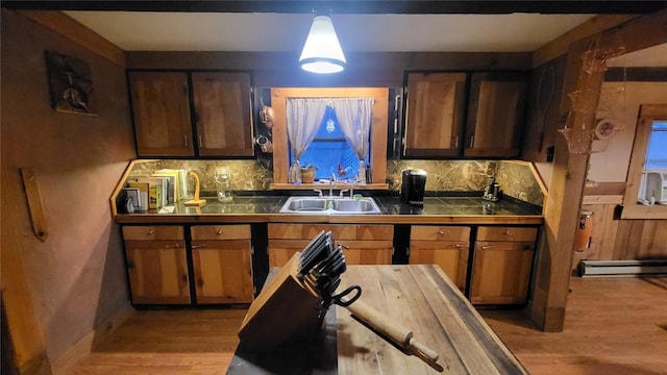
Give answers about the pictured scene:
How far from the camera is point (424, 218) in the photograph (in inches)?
90.0

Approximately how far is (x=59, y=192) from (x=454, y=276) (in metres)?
2.87

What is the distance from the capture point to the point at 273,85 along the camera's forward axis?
96.1 inches

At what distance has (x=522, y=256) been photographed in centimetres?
236

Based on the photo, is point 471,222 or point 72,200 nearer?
point 72,200

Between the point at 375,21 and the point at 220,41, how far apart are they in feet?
3.82

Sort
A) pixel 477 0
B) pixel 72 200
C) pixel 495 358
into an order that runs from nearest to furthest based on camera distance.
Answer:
pixel 495 358 < pixel 477 0 < pixel 72 200

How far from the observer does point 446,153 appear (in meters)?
2.55

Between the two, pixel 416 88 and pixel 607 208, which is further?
pixel 607 208

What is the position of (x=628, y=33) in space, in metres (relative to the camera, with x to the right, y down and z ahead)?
(1.67, -0.87, 1.60)

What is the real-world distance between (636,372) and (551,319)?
49 cm

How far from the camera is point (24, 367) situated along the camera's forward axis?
59.2 inches

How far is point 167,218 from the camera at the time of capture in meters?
2.30

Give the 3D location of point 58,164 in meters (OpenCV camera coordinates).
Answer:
(-1.67, -0.14, 1.74)

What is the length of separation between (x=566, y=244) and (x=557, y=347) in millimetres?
756

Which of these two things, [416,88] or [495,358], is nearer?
[495,358]

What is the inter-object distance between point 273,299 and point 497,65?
2.58 meters

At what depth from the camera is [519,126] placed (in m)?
2.46

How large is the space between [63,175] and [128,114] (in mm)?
822

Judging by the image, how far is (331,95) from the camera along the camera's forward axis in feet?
8.51

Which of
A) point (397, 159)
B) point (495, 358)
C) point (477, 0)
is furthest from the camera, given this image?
point (397, 159)

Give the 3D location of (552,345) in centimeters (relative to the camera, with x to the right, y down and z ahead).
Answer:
(162, 117, 211)

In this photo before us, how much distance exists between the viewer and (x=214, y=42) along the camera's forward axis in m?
2.16
